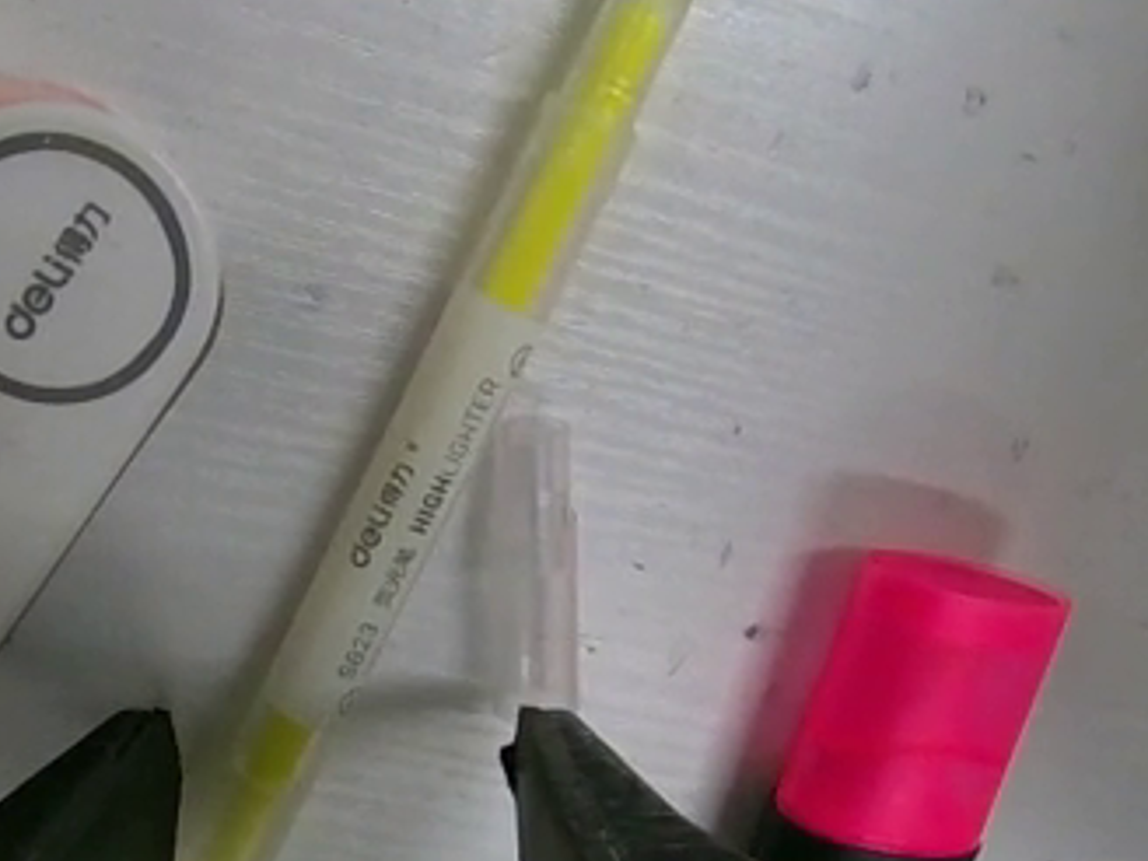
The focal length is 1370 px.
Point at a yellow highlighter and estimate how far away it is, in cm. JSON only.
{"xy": [582, 127], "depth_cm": 13.9}
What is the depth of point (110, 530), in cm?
14.4
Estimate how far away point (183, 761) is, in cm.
15.5
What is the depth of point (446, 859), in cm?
16.7
